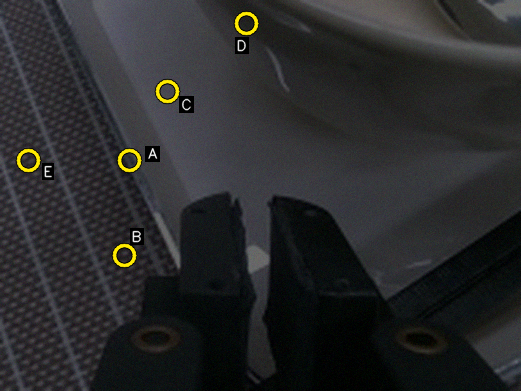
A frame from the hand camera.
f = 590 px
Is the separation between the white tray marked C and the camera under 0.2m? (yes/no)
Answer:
Yes
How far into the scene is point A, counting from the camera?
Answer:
Around 0.121m
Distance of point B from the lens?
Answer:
Around 0.133m
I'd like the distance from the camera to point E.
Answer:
Around 0.142m
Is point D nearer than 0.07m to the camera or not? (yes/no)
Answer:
No
